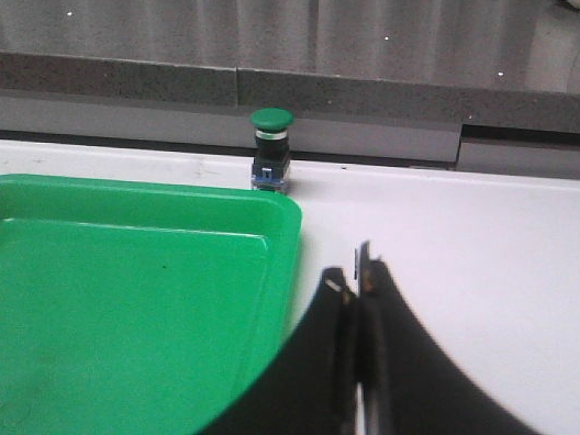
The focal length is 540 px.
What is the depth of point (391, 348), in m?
0.08
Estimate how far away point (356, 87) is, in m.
0.52
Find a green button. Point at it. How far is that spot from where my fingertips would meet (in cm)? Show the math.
Where the fingertips would meet: pixel (359, 306), depth ~ 11.7 cm
Green button: pixel (270, 143), depth ~ 46.3 cm
Ahead = object depth - fingertip depth = 46.3 - 11.7 = 34.6 cm
Right of the fingertips ~ -6.7 cm
Down from the fingertips ~ -4.5 cm
Total distance = sqrt(ahead**2 + right**2 + down**2) = sqrt(34.6**2 + (-6.7)**2 + (-4.5)**2) = 35.5 cm
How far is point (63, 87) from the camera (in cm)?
52.3
